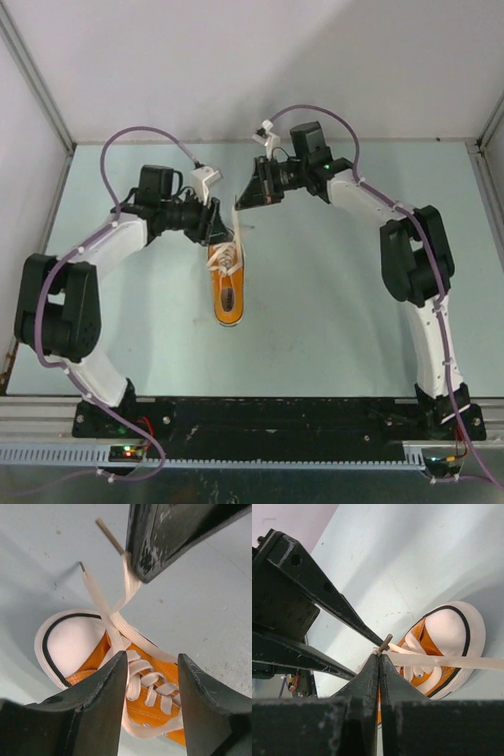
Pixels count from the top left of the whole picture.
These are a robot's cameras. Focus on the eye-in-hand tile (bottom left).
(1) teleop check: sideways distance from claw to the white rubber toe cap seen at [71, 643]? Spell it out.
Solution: left by sixty-eight millimetres
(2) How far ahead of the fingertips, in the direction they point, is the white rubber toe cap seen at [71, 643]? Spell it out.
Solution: thirty-four millimetres
